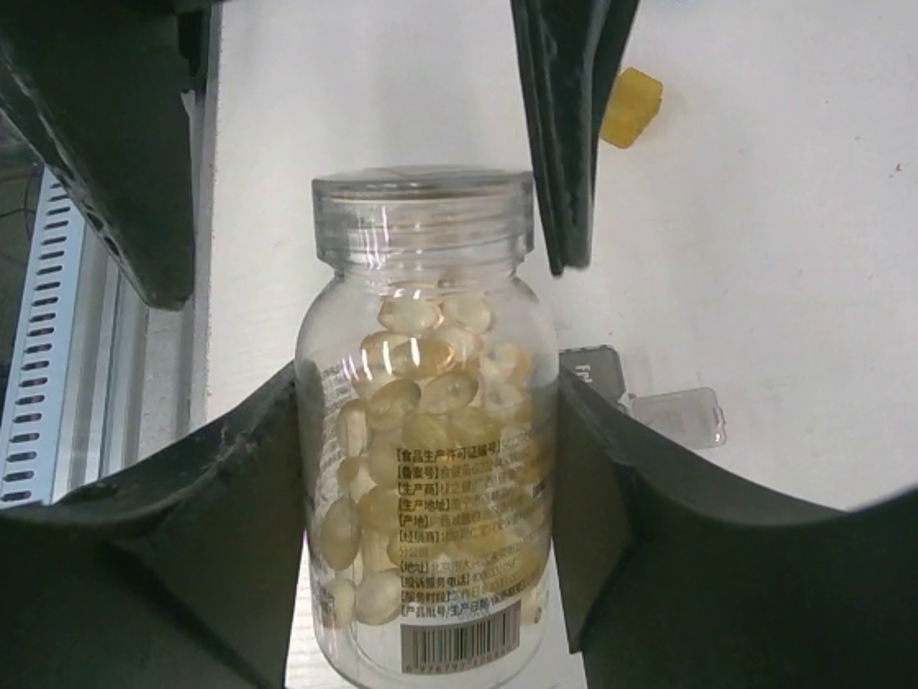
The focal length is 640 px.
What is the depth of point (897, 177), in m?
0.360
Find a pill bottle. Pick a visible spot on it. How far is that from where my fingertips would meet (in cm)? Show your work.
Where the fingertips would meet: pixel (430, 375), depth ~ 14.9 cm
Pill bottle: pixel (428, 353), depth ~ 10.4 cm
Ahead = object depth - fingertip depth = 10.4 - 14.9 = -4.5 cm
Right of the fingertips ~ 0.0 cm
Down from the fingertips ~ -0.9 cm
Total distance = sqrt(ahead**2 + right**2 + down**2) = sqrt((-4.5)**2 + 0.0**2 + (-0.9)**2) = 4.6 cm
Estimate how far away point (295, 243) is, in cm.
39.2
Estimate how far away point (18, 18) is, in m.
0.116
